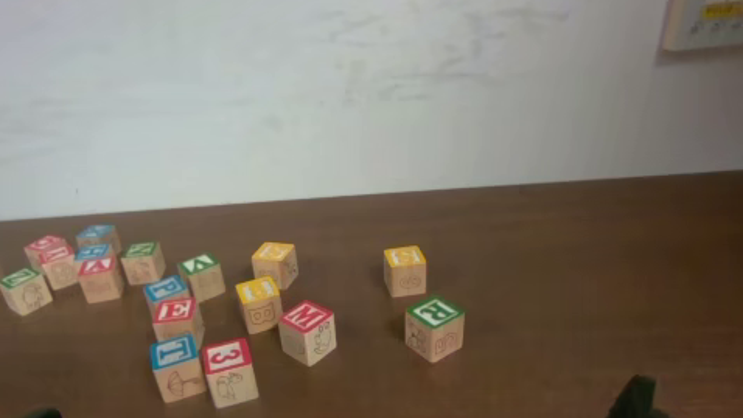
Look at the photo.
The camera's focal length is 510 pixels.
Direction check: does moving the wooden cube near (308, 336) to the block near (436, 317) mean going left or right in the image? Answer in JSON.
=> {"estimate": "right"}
Does the width of the block near (436, 317) fall short of 9.1cm? Answer in JSON.
=> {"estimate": true}
Would the robot find the wooden cube near (308, 336) too wide for its fingers, which open to 2cm? Answer in JSON.
=> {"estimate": true}
